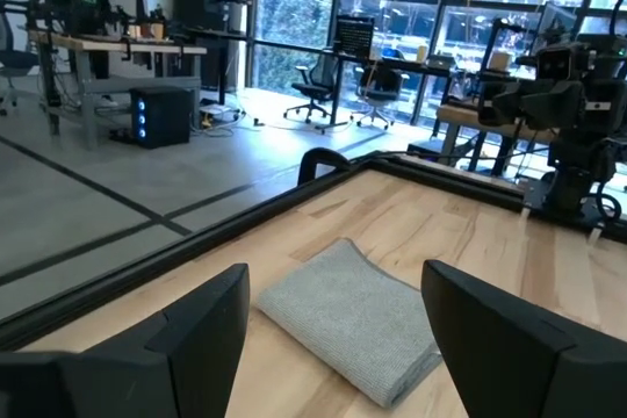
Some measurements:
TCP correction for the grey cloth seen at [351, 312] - 38 mm to the right, 153 mm down.
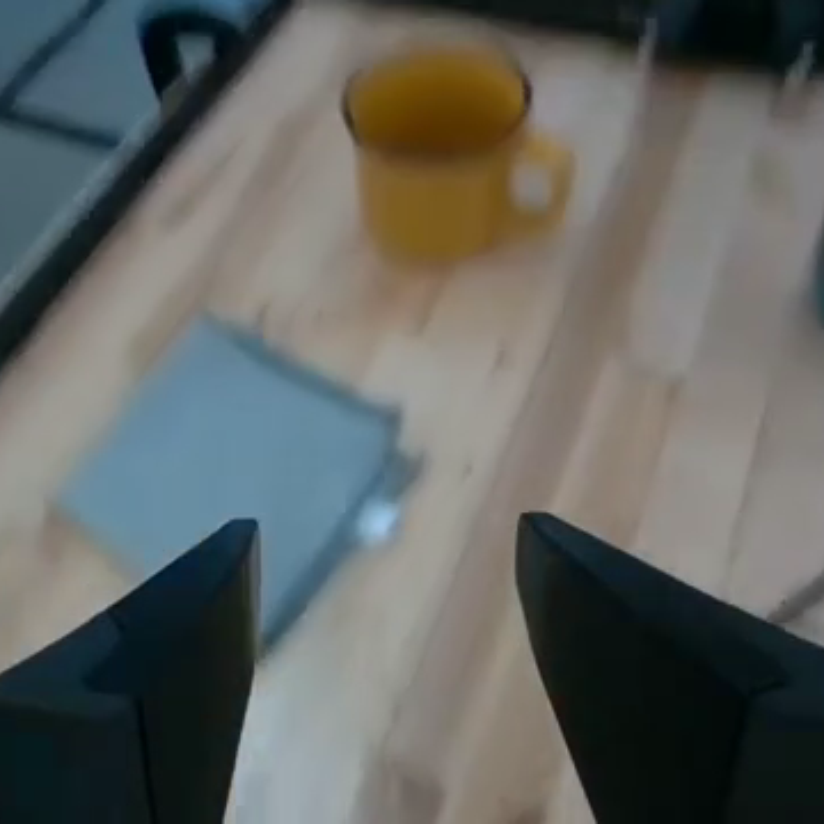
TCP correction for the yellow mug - 74 mm to the right, 44 mm up.
